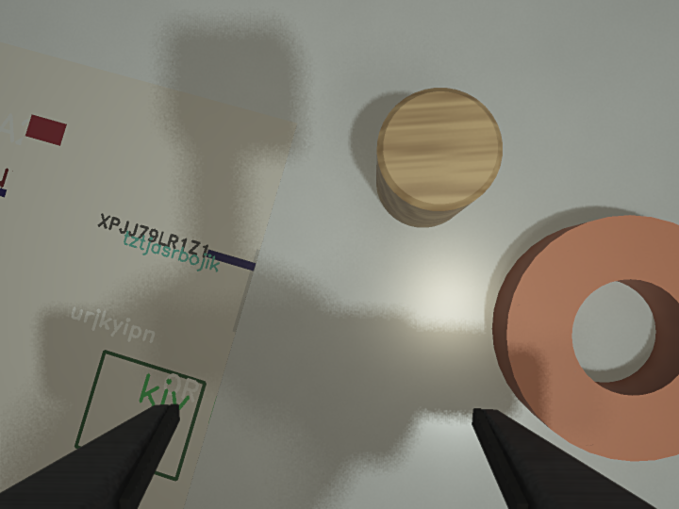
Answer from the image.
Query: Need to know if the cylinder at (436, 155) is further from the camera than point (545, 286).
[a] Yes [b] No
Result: [b]
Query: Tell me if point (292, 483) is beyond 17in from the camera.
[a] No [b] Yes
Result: [a]
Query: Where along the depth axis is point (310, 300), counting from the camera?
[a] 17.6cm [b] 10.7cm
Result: [a]
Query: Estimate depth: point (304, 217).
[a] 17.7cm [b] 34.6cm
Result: [a]
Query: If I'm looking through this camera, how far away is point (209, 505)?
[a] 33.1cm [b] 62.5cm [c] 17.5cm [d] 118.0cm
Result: [c]
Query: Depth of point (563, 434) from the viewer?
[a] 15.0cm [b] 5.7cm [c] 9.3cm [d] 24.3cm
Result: [a]
